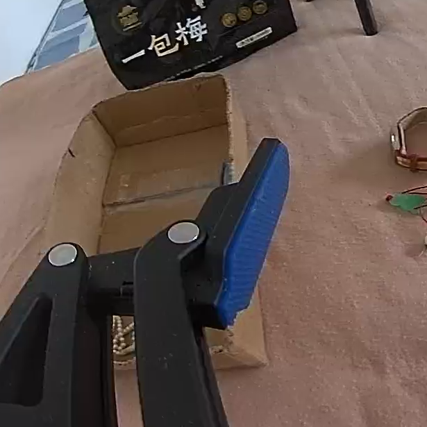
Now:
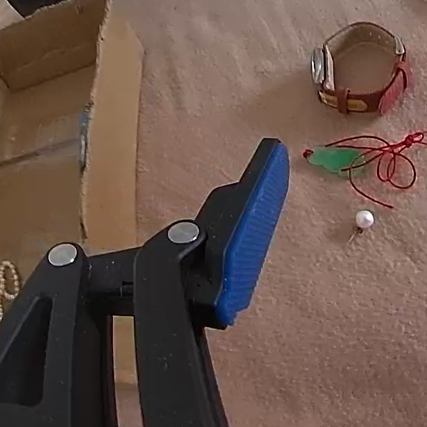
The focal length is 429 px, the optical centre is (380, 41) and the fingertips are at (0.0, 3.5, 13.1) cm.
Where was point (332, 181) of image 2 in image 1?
[407, 216]
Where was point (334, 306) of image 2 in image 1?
[410, 297]
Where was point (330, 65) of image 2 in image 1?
[403, 137]
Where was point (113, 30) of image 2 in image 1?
[232, 106]
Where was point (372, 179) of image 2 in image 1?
out of view
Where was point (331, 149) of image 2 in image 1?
[405, 195]
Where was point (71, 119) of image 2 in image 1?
[186, 171]
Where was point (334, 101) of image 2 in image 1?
[407, 162]
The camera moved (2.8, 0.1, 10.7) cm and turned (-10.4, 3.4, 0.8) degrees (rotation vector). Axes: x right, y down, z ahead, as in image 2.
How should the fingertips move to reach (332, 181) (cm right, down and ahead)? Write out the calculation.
In image 1: (407, 216)
Lens distortion: too large to triangulate
Estimated depth ≈ 21.5 cm
Right of the camera ≈ -2.5 cm
Down from the camera ≈ 7.3 cm
From the fingertips = (right, down, depth) − fingertips = (-2.5, 7.3, 21.5) − (0.0, 3.5, 13.1) = (-2.5, 3.8, 8.4) cm
Between the fingers? no
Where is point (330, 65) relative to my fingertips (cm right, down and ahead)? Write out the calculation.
In image 1: (403, 137)
Lens distortion: small
With the camera's turn undone = (403, 137) rotated by (10.4, -3.4, -0.8) degrees = (378, 57)
Disparity in x = 378 − 330 = 48 px
Pixels from centre = 378 − 380 = -2 px
Depth = (focal length × move right − pixels from centre × move ahead) / disparity = (429 × 2.8 − (-2) × 10.7) / 48 = (1201.2 − (-21.4)) / 48 = 1222.6 / 48 = 25.5 cm
Right of the camera = (x − centre x) × depth / focal length = (330 − 380) × 25.5 / 429 = -3.0 cm
Down from the camera = (y − centre y) × depth / focal length = (65 − 41) × 25.5 / 429 = 1.4 cm
From the fingertips = (right, down, depth) − fingertips = (-3.0, 1.4, 25.5) − (0.0, 3.5, 13.1) = (-3.0, -2.1, 12.4) cm
Between the fingers? no
